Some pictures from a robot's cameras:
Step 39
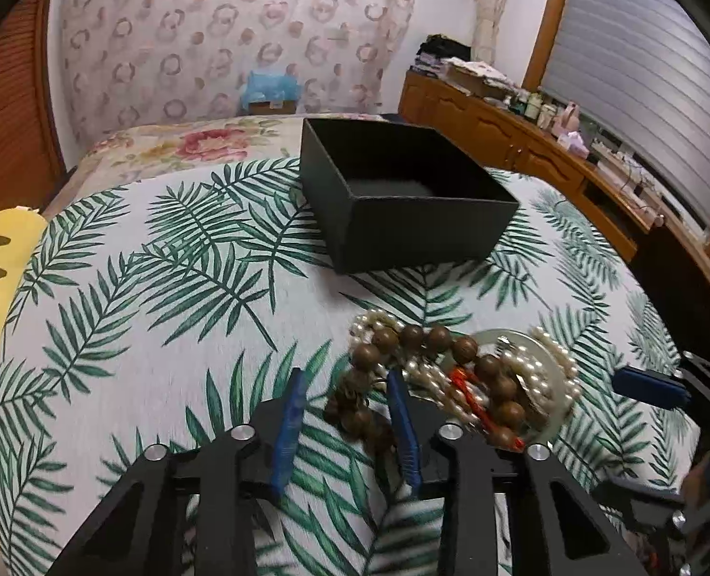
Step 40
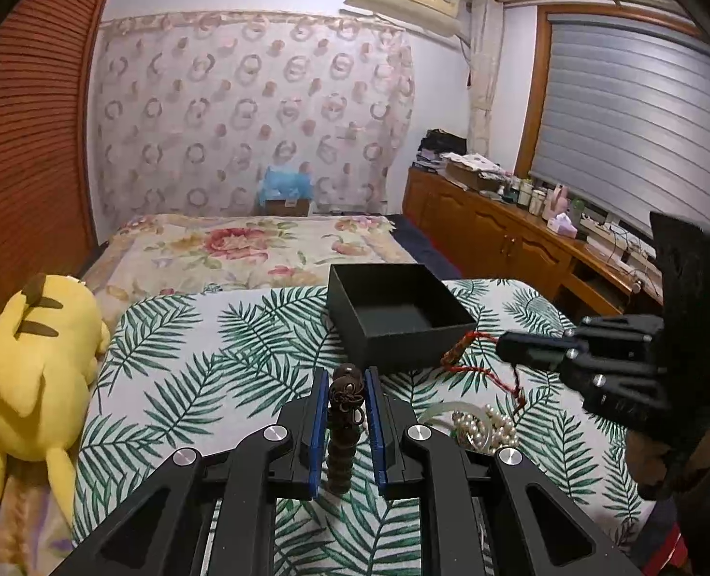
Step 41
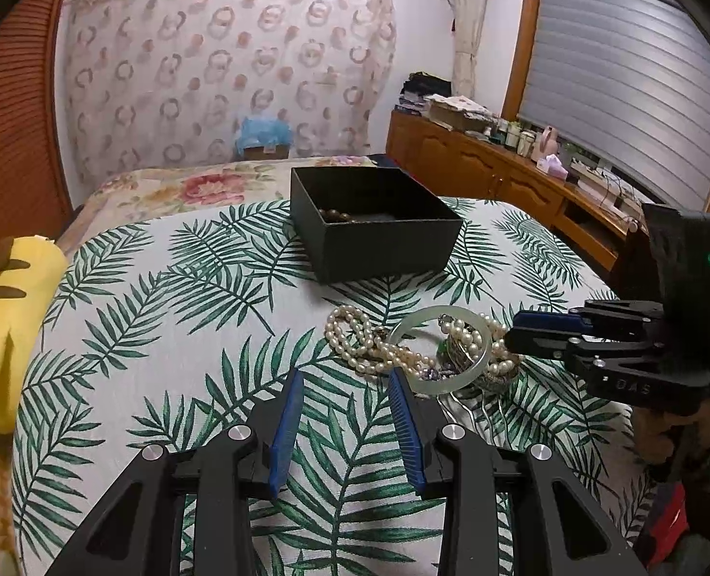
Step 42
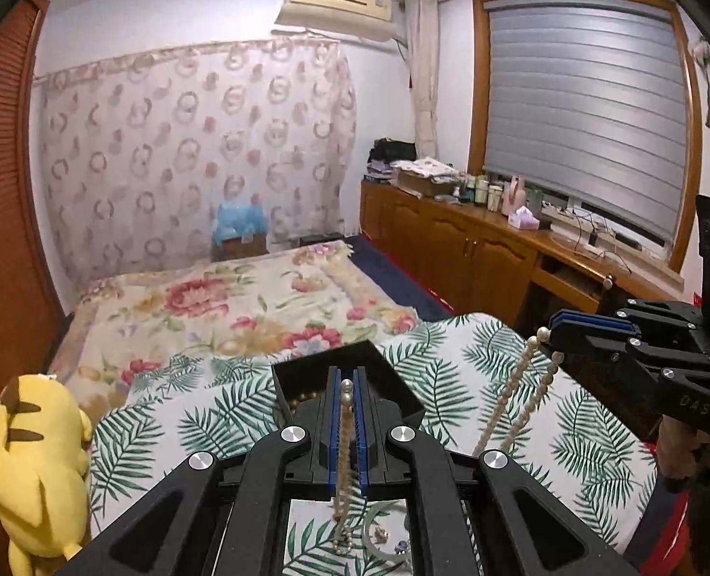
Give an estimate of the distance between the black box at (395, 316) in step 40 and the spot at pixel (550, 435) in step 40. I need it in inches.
9.4
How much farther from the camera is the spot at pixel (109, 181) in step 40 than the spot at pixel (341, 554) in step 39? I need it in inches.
53.5
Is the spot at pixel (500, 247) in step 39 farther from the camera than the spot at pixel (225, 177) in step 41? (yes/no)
No
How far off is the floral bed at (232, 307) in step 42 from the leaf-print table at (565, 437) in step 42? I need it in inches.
41.2
